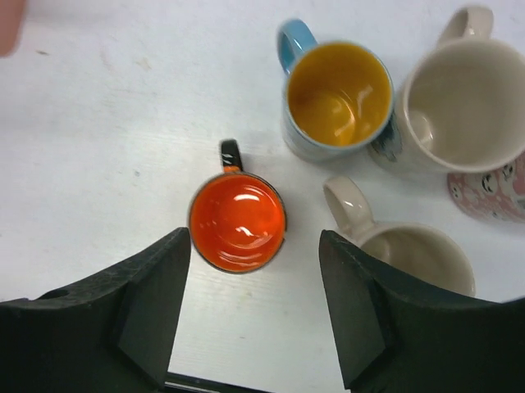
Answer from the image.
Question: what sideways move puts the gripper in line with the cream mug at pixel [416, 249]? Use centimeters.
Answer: Right 13.7 cm

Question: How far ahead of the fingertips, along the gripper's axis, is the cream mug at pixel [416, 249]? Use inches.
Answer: About 2.4 in

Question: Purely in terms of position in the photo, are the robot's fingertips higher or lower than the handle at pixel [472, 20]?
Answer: Lower

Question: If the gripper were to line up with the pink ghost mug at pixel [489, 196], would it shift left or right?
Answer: Right

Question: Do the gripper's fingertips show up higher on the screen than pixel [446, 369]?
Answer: Yes

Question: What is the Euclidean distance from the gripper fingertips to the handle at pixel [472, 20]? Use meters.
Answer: About 0.231 m

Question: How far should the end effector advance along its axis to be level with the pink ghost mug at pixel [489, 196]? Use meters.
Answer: About 0.100 m

